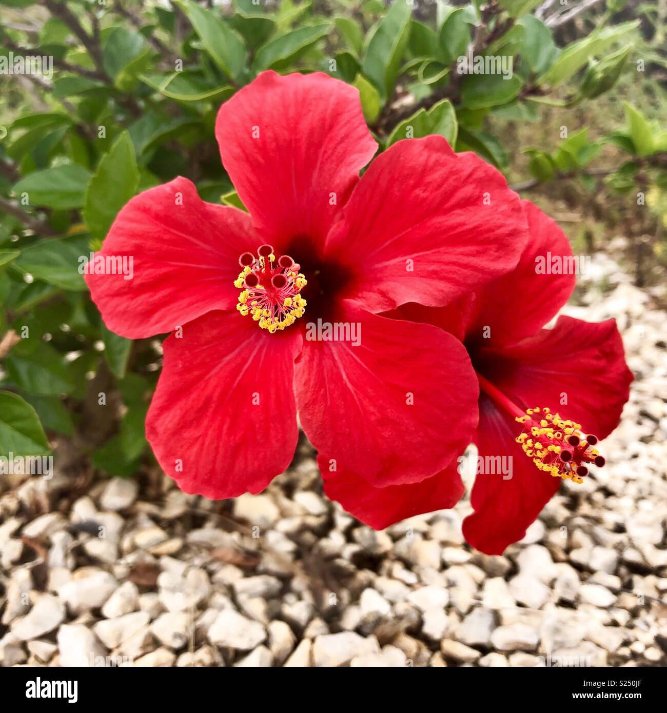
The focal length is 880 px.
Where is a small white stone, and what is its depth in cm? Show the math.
Location: (341, 648)
Edges: (312, 653), (377, 643)
Apparent size = √((377 - 312)² + (653 - 643)²) = 66 px
Real size ≈ 2.8 cm
Depth = focal length · real size / apparent size = 880 · 2.8 / 66 = 37.3 cm
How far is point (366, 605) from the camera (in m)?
0.40
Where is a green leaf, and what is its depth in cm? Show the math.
Location: (111, 186)
Edges: (92, 237), (129, 135)
Apparent size = √((129 - 92)² + (237 - 135)²) = 109 px
Real size ≈ 4.0 cm
Depth = focal length · real size / apparent size = 880 · 4.0 / 109 = 32.3 cm
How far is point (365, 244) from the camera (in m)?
0.27
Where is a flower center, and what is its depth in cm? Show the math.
Location: (548, 438)
Edges: (477, 377), (600, 467)
Apparent size = √((600 - 477)² + (467 - 377)²) = 152 px
Real size ≈ 4.6 cm
Depth = focal length · real size / apparent size = 880 · 4.6 / 152 = 26.6 cm
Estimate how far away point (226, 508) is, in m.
0.46
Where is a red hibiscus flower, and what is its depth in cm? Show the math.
Location: (307, 292)
Edges: (190, 492), (414, 139)
Apparent size = √((414 - 190)² + (492 - 139)²) = 418 px
Real size ≈ 12.8 cm
Depth = focal length · real size / apparent size = 880 · 12.8 / 418 = 26.9 cm
